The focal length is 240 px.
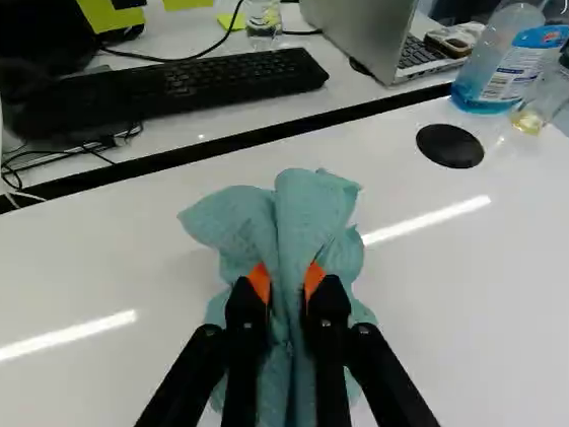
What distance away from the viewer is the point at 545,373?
192 millimetres

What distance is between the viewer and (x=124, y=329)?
0.217 metres

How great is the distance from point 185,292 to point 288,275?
15.5 centimetres

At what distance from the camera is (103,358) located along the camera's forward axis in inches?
7.96

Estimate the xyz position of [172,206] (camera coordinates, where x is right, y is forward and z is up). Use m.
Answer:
(-0.135, 0.294, 0.008)

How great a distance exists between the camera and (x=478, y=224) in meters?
0.275

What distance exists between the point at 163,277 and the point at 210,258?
5.0 centimetres

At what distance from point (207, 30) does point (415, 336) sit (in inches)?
25.66

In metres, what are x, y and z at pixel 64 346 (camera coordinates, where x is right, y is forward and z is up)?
(-0.197, 0.207, -0.119)

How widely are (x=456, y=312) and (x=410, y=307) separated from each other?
44mm

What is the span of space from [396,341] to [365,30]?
448 millimetres

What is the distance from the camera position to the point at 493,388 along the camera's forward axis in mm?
187

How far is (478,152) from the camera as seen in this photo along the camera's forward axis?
0.335 m

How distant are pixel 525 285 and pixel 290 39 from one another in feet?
1.816

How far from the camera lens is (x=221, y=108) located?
386 mm

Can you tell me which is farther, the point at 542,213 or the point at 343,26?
the point at 343,26

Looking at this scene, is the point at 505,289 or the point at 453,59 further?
the point at 453,59

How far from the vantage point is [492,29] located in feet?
1.030

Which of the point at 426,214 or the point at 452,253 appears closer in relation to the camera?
the point at 452,253

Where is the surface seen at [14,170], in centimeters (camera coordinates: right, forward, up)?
(-35.1, 31.1, 5.5)

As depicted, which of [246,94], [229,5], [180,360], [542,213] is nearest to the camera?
[180,360]

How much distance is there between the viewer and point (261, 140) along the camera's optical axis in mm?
368

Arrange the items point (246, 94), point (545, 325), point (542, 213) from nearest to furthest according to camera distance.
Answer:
point (545, 325) < point (542, 213) < point (246, 94)
